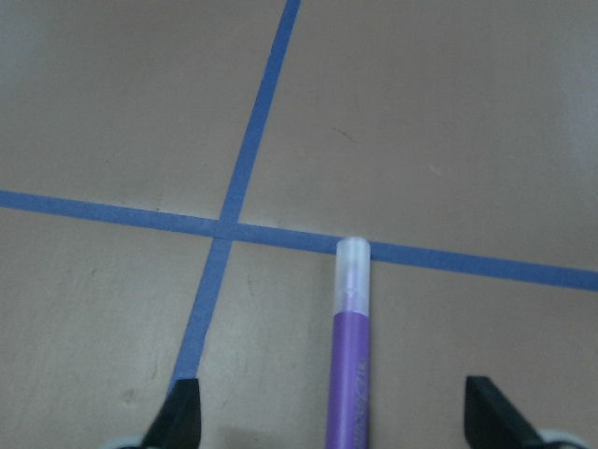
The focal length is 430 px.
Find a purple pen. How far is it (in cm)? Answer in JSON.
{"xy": [349, 365], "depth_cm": 17.1}
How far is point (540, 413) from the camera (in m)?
0.169
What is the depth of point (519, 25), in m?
0.280
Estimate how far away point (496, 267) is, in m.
0.199
